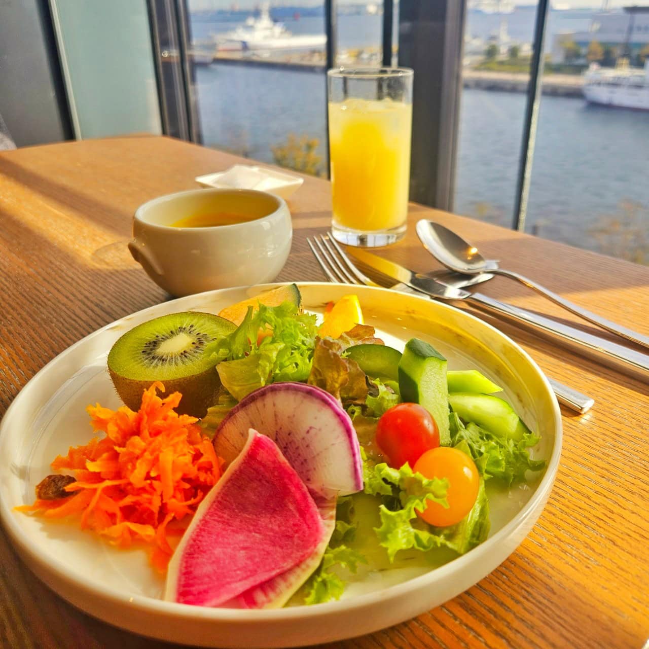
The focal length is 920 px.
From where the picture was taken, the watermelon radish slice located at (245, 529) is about 32.2 centimeters away.
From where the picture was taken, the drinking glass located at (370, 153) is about 59.3 centimeters away.
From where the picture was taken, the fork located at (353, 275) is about 52.2 centimeters away.
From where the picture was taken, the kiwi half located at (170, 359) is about 38.8 centimeters away.
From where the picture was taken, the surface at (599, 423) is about 39.9 centimeters away.
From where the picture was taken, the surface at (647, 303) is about 50.1 centimeters away.
